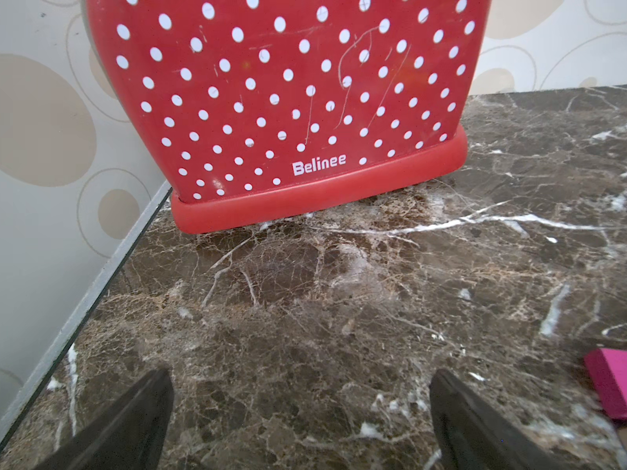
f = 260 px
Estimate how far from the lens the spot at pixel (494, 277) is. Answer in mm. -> Roughly 193 millimetres
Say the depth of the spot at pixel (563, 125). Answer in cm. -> Roughly 28.7 centimetres
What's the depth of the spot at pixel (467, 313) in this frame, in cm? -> Roughly 18.0 centimetres
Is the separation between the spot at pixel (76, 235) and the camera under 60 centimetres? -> Yes
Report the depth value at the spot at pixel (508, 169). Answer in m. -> Roughly 0.259 metres
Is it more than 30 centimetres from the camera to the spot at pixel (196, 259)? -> No
